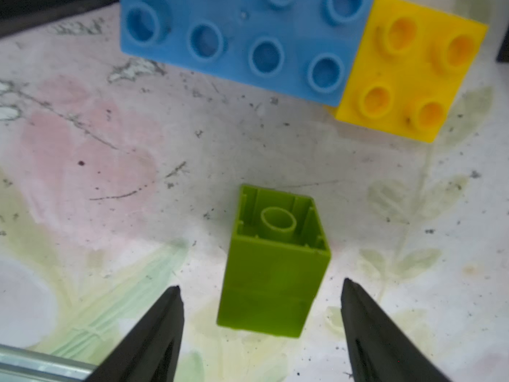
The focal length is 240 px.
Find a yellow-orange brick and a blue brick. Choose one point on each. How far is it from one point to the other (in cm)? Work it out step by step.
Yellow-orange brick: at (419, 44), depth ~ 6.6 cm
Blue brick: at (253, 15), depth ~ 6.3 cm
Gap in the image plane ~ 4.5 cm
Depth gap = 6.6 - 6.3 = 0.3 cm
Straight-line distance = sqrt(gap in the image plane**2 + depth gap**2) = sqrt(4.5**2 + 0.3**2) = 4.5 cm
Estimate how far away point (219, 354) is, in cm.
14.4
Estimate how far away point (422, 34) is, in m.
0.06
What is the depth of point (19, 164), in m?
0.10
